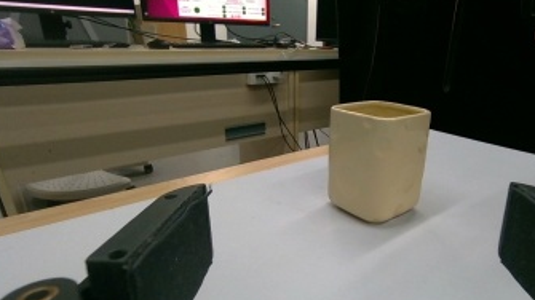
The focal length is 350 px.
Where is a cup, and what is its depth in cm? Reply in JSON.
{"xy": [377, 128], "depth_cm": 30.9}
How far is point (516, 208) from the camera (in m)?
0.092
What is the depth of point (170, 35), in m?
1.764
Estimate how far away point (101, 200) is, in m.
0.437
